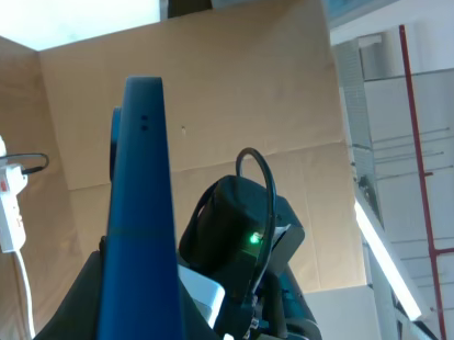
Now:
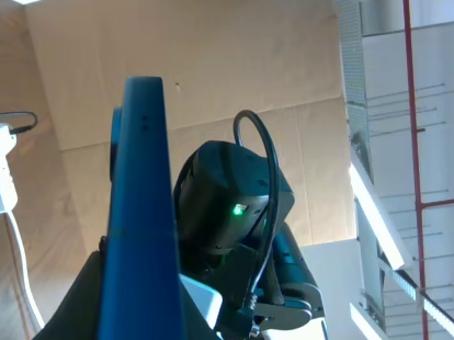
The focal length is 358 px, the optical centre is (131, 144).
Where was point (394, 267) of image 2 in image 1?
[411, 317]
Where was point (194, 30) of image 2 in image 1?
[199, 76]
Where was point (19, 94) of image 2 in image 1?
[31, 135]
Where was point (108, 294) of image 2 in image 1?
on the gripper
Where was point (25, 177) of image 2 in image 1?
[34, 216]
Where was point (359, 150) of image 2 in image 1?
[367, 193]
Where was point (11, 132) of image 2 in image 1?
[23, 172]
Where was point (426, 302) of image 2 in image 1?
out of view
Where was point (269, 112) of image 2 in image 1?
[272, 155]
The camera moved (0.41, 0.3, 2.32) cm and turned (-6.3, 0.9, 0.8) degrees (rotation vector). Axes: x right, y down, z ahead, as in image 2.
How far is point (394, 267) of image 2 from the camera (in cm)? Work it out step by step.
In image 1: (411, 317)
Lens distortion: too large to triangulate
Depth: about 278.5 cm
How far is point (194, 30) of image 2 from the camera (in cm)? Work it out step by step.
In image 1: (199, 76)
Lens distortion: small
With the camera's turn undone = (199, 76) rotated by (6.3, -0.9, -0.8) degrees = (194, 33)
Parallax in y = 33 - 30 = 3 px, too small to triangulate
Depth: about 88.8 cm
